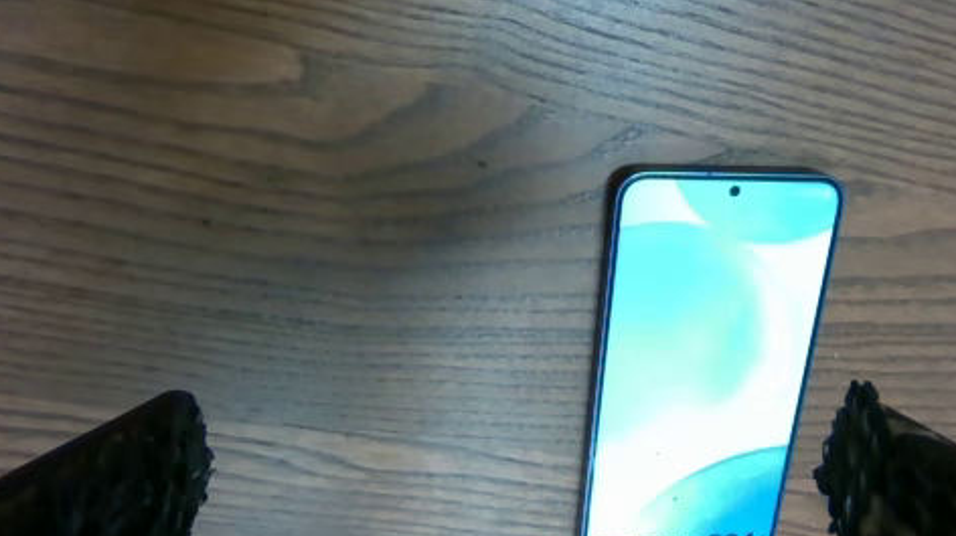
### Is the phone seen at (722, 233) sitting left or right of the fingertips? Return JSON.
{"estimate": "right"}

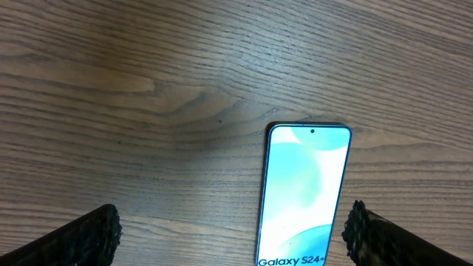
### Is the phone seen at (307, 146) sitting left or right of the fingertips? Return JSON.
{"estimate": "right"}

